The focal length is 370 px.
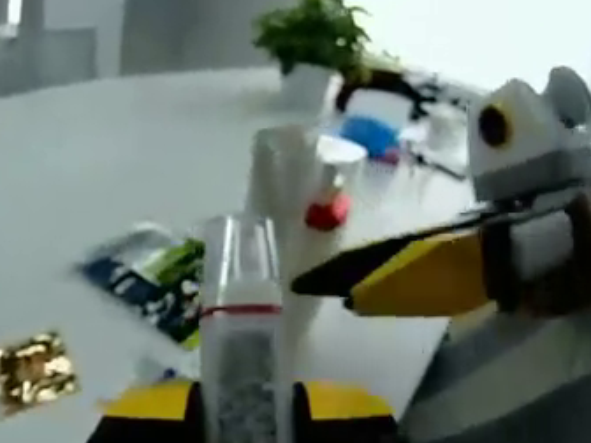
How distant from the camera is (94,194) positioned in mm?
432

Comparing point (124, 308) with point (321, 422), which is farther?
point (124, 308)

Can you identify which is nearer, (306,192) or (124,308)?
(306,192)

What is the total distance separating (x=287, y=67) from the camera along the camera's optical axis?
957 millimetres

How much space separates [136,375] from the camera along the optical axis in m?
0.235

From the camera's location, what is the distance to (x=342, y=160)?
0.728 ft

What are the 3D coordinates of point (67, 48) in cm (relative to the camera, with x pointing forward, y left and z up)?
(148.7, 111.8, 89.8)

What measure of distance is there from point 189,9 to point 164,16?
0.898ft

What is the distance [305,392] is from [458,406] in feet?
0.826

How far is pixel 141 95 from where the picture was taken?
0.902m

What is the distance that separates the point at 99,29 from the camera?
2.217 m

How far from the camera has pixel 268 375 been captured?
0.348 feet

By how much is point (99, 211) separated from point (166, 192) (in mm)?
97

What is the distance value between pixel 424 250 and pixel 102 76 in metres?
3.011

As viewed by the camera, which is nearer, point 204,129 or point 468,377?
point 468,377

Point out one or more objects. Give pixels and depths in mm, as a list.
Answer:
- potted plant (313, 32): 950 mm
- slim bottle (243, 319): 116 mm
- white tube (285, 181): 182 mm
- gold packet (34, 368): 210 mm
- red-collared pump bottle (329, 197): 231 mm

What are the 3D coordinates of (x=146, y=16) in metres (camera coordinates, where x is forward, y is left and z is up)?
(2.753, 1.244, 1.830)

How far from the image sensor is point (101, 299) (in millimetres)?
289
